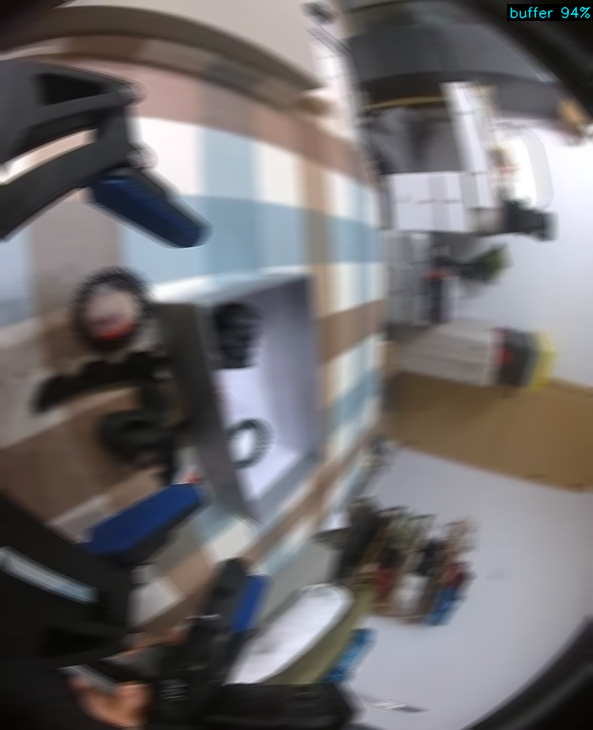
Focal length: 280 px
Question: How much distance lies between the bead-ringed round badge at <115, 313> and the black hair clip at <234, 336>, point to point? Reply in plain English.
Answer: As the crow flies, the bead-ringed round badge at <115, 313> to the black hair clip at <234, 336> is 7.9 cm.

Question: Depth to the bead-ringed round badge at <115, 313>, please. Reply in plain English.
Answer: In this image, the depth of the bead-ringed round badge at <115, 313> is roughly 15.1 cm.

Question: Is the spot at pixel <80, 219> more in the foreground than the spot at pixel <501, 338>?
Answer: yes

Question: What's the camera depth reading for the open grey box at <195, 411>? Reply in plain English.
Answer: The open grey box at <195, 411> lies at roughly 17.8 cm from the camera.

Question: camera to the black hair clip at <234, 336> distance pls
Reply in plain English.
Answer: Relative to the camera, the black hair clip at <234, 336> sits at a depth of 17.7 cm.

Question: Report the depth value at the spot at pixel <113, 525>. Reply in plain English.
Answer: The camera is separated from the spot at pixel <113, 525> by 6.6 cm.

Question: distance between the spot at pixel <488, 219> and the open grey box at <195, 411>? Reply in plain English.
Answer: Taking depth into account, the spot at pixel <488, 219> and the open grey box at <195, 411> are 160.7 cm apart.

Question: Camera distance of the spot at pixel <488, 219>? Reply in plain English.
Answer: The picture puts the spot at pixel <488, 219> at a depth of 101.0 cm.

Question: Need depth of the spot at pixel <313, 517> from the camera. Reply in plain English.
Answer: The spot at pixel <313, 517> appears at a camera distance of 44.6 cm.

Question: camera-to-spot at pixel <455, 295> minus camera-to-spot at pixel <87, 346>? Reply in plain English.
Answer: Relative to the spot at pixel <87, 346>, the spot at pixel <455, 295> is further back by 123.9 cm.

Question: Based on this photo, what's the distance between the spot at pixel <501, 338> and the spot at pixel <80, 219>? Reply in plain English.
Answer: Straight-line distance, the spot at pixel <501, 338> to the spot at pixel <80, 219>: 179.7 cm.

